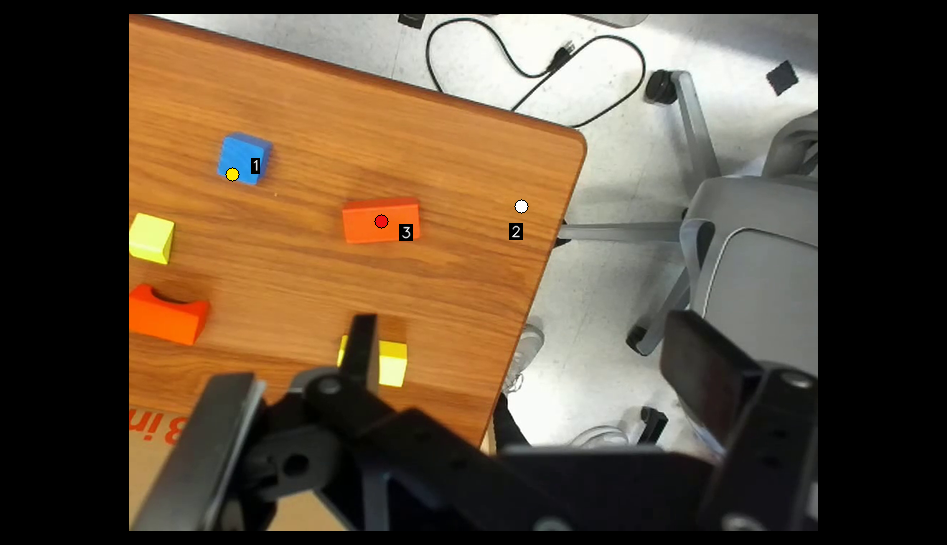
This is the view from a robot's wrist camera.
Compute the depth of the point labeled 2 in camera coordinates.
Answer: 17.6 inches
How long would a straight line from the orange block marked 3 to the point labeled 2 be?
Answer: 4.8 inches
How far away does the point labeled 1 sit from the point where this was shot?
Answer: 15.3 inches
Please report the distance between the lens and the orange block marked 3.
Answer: 15.6 inches
